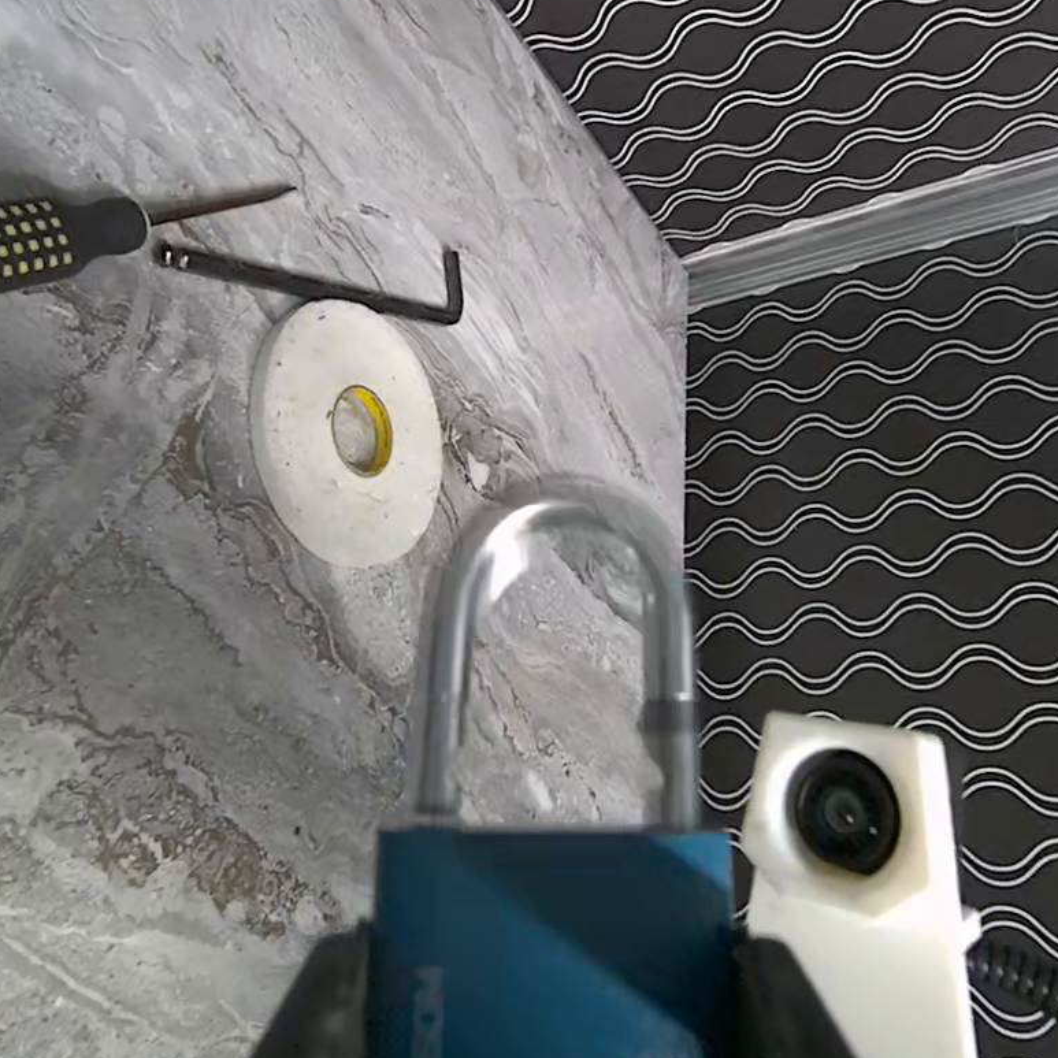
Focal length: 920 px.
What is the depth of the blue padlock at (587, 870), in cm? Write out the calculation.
Real size ≈ 3.4 cm
Edge pixels: (377, 872), (729, 869)
Size in the image = √((729 − 377)² + (872 − 869)²) = 352 px
Depth = focal length × real size ÷ size in the image = 920 × 3.4 ÷ 352 = 8.9 cm
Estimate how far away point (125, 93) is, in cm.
35.8
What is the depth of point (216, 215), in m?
0.389
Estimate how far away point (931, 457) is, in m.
0.744
